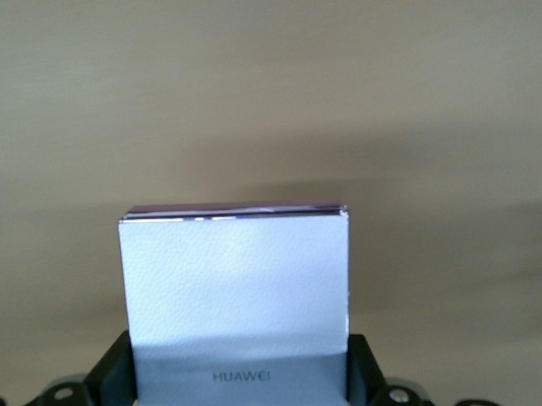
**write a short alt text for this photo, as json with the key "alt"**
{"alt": "a pale, textured huawei device held between black gripper jaws in front of a plain beige surface"}

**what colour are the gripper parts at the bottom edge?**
black

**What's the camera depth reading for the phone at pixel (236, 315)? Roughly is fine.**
13cm

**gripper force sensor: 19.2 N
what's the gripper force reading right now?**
19.2 N

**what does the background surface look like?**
plain, smooth and beige

